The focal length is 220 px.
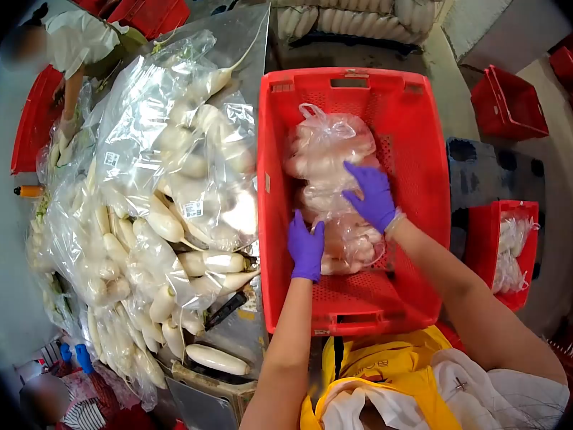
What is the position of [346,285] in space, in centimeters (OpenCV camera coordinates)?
(18.0, 21.4, 62.5)

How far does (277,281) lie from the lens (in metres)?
0.520

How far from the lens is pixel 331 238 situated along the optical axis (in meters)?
0.622

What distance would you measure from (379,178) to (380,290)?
1.093 ft

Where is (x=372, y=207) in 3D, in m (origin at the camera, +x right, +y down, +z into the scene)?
(0.181, -0.015, 0.441)

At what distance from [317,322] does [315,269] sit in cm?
13.4

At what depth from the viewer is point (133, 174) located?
17.34 inches

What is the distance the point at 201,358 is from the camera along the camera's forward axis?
0.504 metres

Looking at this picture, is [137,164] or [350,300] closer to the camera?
[137,164]

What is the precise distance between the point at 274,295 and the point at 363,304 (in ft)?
0.744

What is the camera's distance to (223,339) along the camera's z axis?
541 millimetres

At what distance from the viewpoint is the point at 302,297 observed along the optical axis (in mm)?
412

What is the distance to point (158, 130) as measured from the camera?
16.74 inches

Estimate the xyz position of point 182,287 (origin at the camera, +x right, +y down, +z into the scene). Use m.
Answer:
(-0.213, 0.147, 0.397)

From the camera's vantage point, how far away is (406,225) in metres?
0.389

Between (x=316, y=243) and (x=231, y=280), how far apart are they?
0.679ft

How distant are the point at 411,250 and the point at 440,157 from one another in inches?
9.26

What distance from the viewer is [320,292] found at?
1.932ft

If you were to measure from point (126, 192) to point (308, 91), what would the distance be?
1.848 feet
